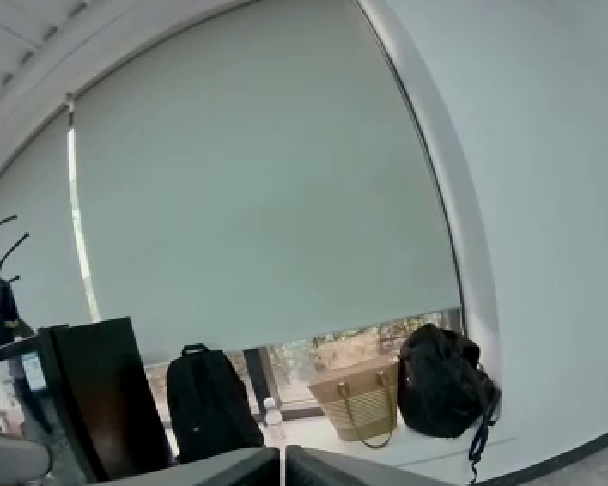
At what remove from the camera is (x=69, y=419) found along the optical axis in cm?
46.2

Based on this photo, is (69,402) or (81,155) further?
(81,155)

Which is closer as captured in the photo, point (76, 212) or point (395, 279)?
point (395, 279)

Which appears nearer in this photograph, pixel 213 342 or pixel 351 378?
pixel 351 378

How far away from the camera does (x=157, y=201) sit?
3.968 feet

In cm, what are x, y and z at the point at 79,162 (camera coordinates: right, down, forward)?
(-133.4, -58.3, 133.0)

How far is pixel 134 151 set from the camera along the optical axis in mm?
1275

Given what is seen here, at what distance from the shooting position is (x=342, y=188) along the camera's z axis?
1121mm

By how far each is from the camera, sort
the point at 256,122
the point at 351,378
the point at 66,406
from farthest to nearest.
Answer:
the point at 256,122
the point at 351,378
the point at 66,406

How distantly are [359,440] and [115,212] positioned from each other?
1.595 meters

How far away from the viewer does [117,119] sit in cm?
133.2

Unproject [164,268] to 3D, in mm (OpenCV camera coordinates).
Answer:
(-665, 98, 1155)

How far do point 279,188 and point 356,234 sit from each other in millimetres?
379

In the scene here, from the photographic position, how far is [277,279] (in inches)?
42.87

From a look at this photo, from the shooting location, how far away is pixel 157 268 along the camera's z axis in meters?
1.158

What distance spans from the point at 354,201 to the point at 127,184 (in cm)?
113.7

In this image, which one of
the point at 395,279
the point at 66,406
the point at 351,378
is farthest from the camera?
the point at 395,279

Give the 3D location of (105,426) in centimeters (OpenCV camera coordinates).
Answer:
(-65.1, 55.7, 56.8)

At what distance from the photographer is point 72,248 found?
4.094ft

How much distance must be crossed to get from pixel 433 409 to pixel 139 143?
1.770 m

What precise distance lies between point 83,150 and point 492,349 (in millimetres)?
2312

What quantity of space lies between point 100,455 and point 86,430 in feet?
0.332

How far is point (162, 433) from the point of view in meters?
0.811
